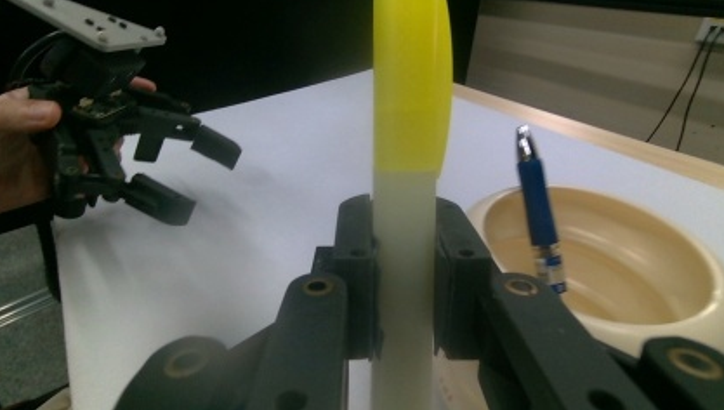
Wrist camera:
Is the point at (82, 357) less than 50 cm out from the lens? True or false?
Answer:
true
Is the point at (612, 198) less than 30 cm out from the lens? True or false?
Answer:
true
Is the dark blue pen at (539, 204) less than 10 cm out from the lens? True or false?
Answer:
false
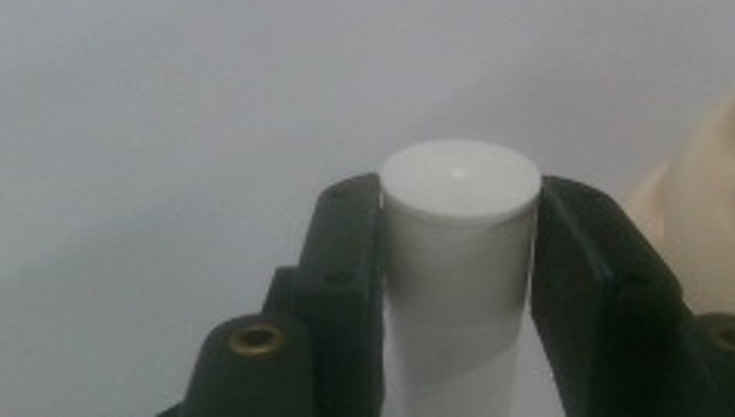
Is the point at (572, 319) less than 20 cm out from the lens? True or false?
Answer:
true
Is the point at (63, 223) less than 8 cm out from the lens? True or false?
Answer:
false
Is the point at (298, 180) less than 30 cm out from the lens? True or false?
Answer:
true
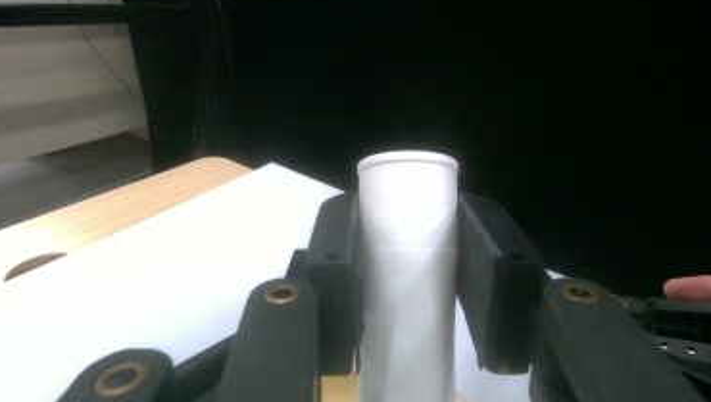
Is the point at (598, 156) less than 100 cm out from the lens? True or false?
Answer:
true
Is the white tube at (408, 289) less than 5 cm out from the lens? True or false?
Answer:
false
Is the point at (575, 318) less than 3.3 cm out from the lens? True or false?
Answer:
false
